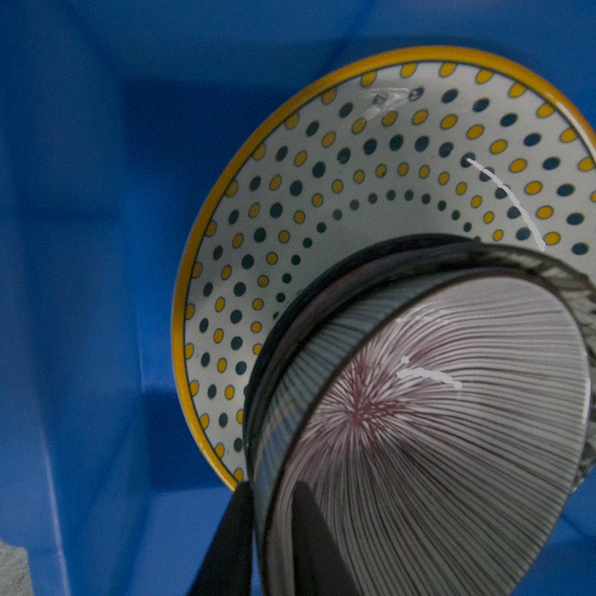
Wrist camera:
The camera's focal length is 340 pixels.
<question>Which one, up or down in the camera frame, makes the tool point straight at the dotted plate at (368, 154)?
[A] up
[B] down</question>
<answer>A</answer>
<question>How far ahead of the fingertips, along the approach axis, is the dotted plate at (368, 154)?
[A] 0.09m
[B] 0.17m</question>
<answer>A</answer>
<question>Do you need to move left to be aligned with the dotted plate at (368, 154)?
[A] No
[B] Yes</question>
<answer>A</answer>
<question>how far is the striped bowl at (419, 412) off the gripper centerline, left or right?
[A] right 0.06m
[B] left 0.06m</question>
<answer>A</answer>
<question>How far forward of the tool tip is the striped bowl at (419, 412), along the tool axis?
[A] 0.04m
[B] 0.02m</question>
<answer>A</answer>
